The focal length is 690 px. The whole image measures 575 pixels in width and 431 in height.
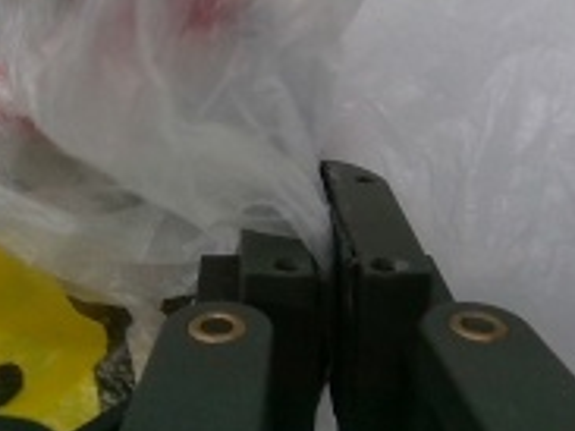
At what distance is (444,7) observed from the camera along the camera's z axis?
0.719ft

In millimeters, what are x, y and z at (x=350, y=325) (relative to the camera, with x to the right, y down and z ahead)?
(7, 13, 81)

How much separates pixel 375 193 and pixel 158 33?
41mm

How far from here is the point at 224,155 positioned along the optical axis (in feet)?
0.337

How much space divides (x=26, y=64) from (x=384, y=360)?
0.070 metres

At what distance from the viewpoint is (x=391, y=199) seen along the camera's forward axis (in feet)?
0.320

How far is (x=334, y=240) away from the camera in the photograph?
0.091 m

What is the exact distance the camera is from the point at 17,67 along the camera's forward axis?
10.6cm

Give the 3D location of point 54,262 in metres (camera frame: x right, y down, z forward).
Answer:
(-0.039, 0.008, 0.112)

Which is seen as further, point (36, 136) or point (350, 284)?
point (36, 136)

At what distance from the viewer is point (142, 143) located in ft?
0.344

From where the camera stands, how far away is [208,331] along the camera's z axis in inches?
2.98

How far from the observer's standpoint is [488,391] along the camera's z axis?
6.4cm

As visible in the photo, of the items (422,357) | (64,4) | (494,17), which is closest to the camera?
(422,357)

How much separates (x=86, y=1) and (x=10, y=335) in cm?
6.0

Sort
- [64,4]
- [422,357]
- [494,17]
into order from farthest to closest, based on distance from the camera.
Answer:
1. [494,17]
2. [64,4]
3. [422,357]

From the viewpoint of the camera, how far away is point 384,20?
0.733 feet

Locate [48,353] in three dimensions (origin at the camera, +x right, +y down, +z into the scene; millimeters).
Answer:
(-40, 23, 114)

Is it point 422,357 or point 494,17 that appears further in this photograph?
point 494,17
